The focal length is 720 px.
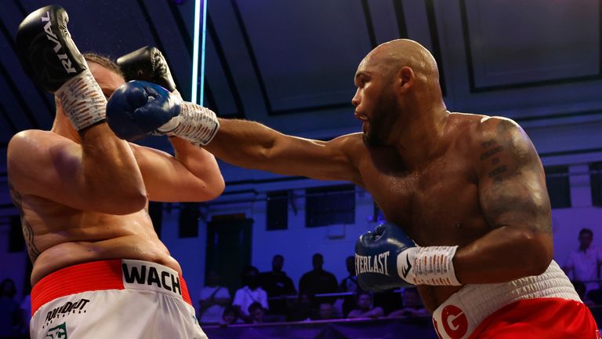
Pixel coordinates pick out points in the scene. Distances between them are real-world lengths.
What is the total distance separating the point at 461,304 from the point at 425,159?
43 cm

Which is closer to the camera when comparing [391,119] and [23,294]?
[391,119]

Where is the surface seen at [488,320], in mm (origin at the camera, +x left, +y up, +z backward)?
(-492, -395, -1881)

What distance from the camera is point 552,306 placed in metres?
1.86

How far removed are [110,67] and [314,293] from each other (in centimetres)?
453

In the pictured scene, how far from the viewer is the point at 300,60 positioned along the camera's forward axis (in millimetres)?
7695

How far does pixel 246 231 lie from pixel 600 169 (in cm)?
375

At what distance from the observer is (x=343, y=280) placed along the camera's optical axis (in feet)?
21.1

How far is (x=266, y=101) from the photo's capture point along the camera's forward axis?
8.10 meters

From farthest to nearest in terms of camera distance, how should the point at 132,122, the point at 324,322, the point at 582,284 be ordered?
the point at 582,284 → the point at 324,322 → the point at 132,122

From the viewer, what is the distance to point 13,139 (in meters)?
1.98

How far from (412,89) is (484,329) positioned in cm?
71

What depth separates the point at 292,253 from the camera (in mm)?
7805

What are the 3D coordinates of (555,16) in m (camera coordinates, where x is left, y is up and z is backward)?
(-2.50, 1.50, -7.05)

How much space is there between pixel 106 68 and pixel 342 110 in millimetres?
5788

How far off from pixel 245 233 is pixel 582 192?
11.7ft

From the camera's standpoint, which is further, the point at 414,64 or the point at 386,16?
the point at 386,16

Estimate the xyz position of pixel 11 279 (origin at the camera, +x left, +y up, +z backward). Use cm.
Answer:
(313, -119, -776)

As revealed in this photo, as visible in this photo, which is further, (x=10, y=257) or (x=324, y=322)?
(x=10, y=257)

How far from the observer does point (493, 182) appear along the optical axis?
73.8 inches

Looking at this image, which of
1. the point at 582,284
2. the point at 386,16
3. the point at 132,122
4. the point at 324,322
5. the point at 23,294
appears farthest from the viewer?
the point at 23,294

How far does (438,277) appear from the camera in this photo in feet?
5.88

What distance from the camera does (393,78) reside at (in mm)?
2111
